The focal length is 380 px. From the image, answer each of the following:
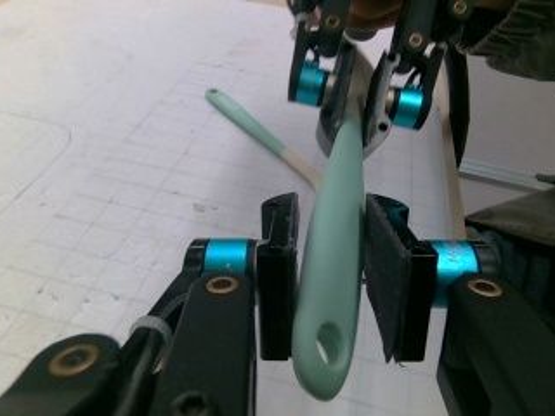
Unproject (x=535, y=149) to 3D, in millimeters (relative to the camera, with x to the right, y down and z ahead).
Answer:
(901, -203, 1264)

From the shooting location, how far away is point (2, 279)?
0.198 m

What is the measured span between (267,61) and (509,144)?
1.227 metres

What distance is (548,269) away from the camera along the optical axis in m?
0.331

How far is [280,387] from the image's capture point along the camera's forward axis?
16.8 centimetres

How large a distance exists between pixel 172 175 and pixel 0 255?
0.105 metres

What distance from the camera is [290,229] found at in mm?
84

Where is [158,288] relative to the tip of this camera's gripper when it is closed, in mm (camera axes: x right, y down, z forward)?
(-78, 36, 87)

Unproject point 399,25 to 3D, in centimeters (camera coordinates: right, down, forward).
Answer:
(4.8, -7.2, 14.5)

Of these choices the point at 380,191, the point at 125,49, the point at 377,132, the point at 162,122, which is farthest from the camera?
the point at 125,49

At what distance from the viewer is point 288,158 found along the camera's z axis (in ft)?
0.893

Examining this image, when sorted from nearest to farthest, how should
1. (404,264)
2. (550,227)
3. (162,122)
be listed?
(404,264)
(162,122)
(550,227)

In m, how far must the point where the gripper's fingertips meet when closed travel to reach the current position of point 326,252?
0.026

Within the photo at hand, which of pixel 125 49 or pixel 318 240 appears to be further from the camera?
pixel 125 49

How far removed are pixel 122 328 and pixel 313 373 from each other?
0.140 metres

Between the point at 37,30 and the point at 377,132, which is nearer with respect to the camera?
the point at 377,132

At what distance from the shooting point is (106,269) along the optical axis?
20.6cm

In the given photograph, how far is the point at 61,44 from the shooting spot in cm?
38.6

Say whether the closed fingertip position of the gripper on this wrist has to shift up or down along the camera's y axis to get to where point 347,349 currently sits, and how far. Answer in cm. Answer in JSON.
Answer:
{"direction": "down", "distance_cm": 2.3}

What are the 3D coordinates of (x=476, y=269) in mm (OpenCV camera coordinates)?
(42, 13, 78)

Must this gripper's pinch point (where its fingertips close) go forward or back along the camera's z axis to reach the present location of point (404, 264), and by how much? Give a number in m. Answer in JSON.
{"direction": "back", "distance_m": 0.038}

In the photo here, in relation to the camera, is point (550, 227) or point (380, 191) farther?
point (550, 227)

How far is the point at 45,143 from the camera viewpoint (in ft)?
0.909

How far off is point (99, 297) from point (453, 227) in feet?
0.700

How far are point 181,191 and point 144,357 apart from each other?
0.196 metres

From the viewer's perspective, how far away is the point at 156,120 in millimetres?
304

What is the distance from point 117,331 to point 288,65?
30.3cm
